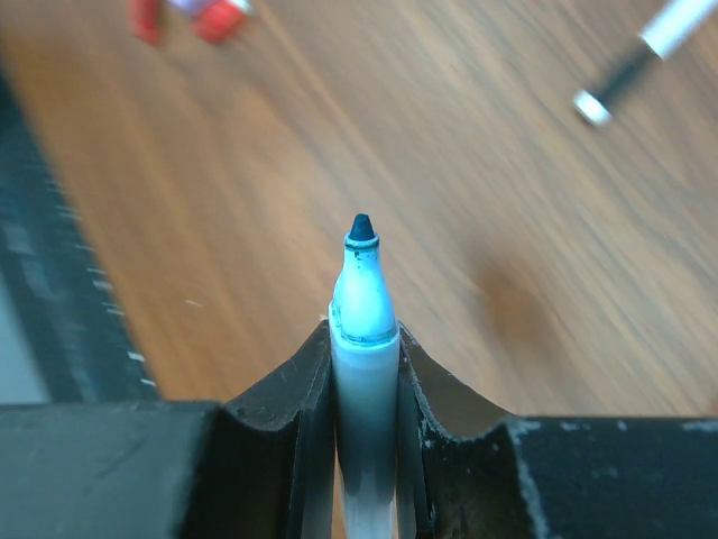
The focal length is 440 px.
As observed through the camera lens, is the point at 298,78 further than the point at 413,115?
Yes

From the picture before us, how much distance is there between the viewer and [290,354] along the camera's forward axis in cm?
30.2

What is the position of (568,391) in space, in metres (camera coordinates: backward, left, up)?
(-0.241, -0.110, -0.063)

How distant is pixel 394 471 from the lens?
0.116m

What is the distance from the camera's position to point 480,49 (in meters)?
0.248

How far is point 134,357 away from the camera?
0.351m

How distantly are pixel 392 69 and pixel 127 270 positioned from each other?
254 millimetres

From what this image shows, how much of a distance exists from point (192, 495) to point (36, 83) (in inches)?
18.53

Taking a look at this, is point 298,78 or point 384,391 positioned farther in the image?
point 298,78

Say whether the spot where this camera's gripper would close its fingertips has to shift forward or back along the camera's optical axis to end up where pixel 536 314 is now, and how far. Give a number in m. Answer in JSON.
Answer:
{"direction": "forward", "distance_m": 0.095}

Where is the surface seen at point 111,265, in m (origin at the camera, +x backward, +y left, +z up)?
(-0.357, 0.209, 0.009)

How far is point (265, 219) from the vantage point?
304 mm

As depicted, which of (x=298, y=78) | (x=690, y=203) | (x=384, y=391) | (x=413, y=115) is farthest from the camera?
(x=298, y=78)

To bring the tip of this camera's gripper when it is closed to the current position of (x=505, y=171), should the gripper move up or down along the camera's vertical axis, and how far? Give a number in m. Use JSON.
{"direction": "up", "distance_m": 0.077}

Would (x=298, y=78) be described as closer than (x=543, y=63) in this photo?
No

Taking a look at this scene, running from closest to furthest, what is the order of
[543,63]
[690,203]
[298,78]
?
[690,203]
[543,63]
[298,78]

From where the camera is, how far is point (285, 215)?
11.71 inches

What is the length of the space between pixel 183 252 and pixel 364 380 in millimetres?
270

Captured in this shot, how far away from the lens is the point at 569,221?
237mm

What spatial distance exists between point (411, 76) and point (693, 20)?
142 mm

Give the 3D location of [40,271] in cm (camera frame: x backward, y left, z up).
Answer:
(-38.0, 28.5, 0.5)

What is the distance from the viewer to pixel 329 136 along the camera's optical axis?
28.4cm

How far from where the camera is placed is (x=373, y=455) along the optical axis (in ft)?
0.362

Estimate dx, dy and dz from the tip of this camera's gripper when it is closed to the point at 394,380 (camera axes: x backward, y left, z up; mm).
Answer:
(44, -8, -7)

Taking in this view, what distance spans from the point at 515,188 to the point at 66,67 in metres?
0.374

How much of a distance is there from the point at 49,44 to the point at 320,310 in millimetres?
331

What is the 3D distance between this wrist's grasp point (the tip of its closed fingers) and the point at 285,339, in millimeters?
165
